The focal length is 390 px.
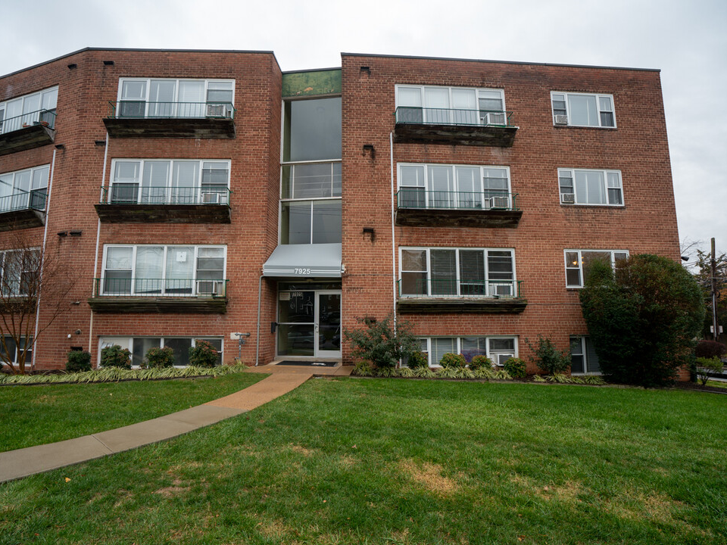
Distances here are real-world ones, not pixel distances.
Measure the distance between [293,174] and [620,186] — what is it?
12.3 metres

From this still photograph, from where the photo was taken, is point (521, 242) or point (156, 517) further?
point (521, 242)

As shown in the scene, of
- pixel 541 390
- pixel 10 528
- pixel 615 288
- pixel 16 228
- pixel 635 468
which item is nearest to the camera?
pixel 10 528

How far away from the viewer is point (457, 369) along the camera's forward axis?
469 inches

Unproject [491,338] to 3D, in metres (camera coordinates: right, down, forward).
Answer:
(4.39, 2.28, 13.74)

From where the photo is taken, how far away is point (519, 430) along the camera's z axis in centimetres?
594

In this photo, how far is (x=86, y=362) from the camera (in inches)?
456

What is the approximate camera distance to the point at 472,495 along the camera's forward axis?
376 centimetres

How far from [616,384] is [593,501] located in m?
9.73

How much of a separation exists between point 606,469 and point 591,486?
23.9 inches

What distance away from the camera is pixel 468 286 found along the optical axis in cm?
1390

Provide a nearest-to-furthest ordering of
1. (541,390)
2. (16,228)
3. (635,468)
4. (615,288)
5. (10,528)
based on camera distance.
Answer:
(10,528), (635,468), (541,390), (615,288), (16,228)

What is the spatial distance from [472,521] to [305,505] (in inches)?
56.0

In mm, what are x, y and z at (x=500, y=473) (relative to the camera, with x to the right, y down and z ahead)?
(1463, 2154, 4280)

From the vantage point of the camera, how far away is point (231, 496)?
141 inches

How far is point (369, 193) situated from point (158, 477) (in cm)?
1134

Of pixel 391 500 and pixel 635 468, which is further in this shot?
pixel 635 468

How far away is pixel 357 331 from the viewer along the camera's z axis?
11.9 meters

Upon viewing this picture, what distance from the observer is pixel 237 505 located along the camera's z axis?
344 centimetres

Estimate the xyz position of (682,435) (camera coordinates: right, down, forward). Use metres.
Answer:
(4.76, 2.44, 6.11)

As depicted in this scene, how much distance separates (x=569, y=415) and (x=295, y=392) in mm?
5281

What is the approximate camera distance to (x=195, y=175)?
1388cm

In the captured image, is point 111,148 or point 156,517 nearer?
point 156,517
